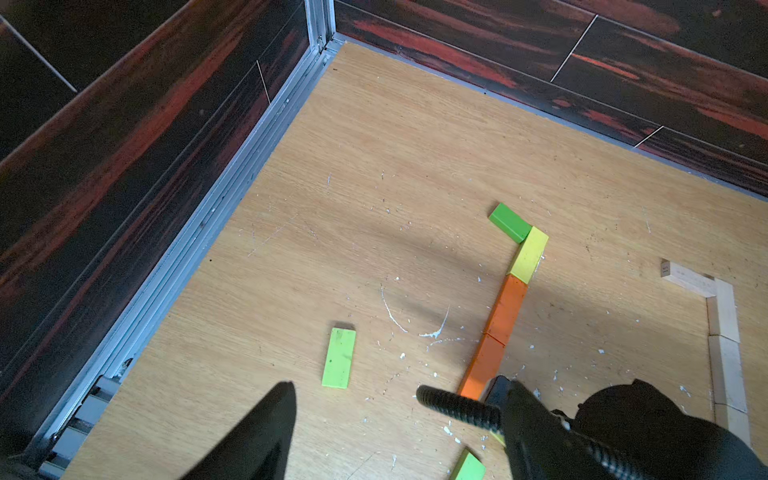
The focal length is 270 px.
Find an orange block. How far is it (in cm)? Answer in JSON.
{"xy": [513, 291], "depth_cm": 37.9}
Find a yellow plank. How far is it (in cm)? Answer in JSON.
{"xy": [532, 247], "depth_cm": 40.8}
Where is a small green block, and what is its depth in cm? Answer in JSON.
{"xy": [505, 219], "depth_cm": 41.8}
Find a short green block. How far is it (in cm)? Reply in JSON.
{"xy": [342, 337], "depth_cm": 32.6}
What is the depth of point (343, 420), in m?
0.308
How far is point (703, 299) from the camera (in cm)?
42.6
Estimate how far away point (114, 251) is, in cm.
30.8
